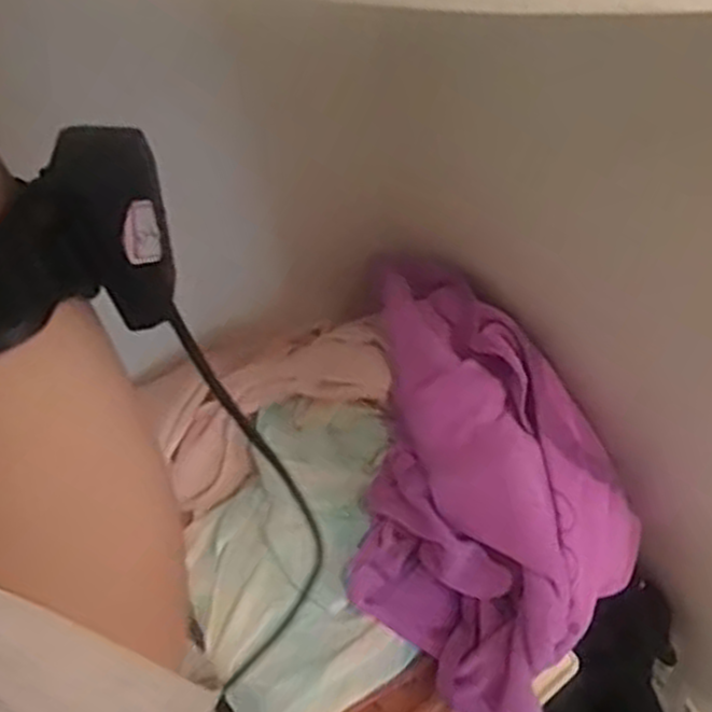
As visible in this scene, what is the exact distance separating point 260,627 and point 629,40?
2.098 feet

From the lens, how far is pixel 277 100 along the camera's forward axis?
0.697 meters

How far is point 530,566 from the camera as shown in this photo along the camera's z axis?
65.9 centimetres

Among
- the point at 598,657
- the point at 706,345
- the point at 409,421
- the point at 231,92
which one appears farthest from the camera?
the point at 706,345

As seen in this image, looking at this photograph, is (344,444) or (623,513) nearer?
(623,513)

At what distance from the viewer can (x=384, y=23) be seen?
2.343ft

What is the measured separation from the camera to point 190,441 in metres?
0.784

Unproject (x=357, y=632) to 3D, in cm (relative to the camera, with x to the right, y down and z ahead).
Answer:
(0.5, 22.5, 70.6)

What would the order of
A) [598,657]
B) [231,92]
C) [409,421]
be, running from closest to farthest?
1. [231,92]
2. [409,421]
3. [598,657]

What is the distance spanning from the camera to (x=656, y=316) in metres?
0.946

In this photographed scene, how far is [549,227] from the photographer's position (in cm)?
89.8

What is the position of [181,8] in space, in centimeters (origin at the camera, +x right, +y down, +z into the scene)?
(-11.0, -22.7, 56.9)

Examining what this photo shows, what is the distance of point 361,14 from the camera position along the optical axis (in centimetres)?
69.7

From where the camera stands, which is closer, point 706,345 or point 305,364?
point 305,364

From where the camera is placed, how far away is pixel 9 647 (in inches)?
12.68

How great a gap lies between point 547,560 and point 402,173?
386 millimetres

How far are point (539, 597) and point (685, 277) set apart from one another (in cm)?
44.3

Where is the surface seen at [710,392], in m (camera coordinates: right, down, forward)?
(0.425, 0.045, 0.969)

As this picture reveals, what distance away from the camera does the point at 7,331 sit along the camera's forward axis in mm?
283

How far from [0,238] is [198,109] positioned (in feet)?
1.304

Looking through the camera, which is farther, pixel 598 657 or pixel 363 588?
pixel 598 657

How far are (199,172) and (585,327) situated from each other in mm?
486

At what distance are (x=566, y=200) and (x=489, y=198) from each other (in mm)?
89
